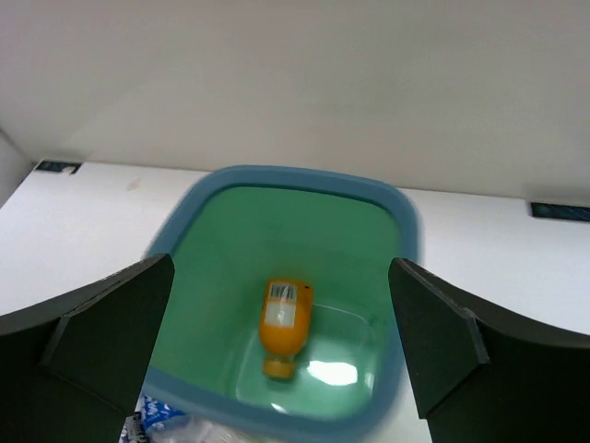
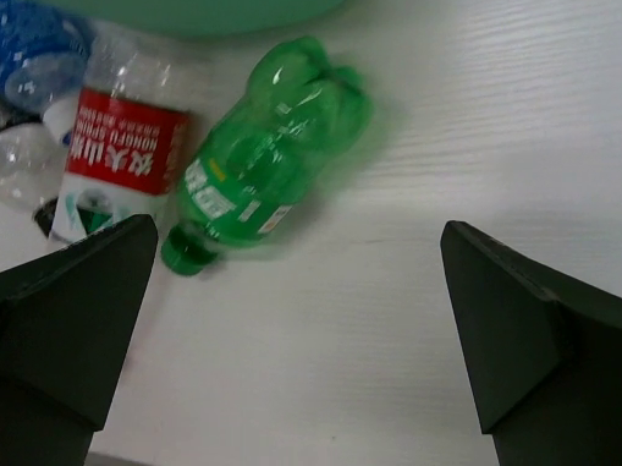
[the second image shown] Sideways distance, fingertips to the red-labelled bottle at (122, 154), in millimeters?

left: 106 millimetres

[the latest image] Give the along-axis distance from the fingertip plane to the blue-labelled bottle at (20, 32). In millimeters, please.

192 millimetres

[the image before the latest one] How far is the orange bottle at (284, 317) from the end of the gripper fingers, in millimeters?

315 millimetres

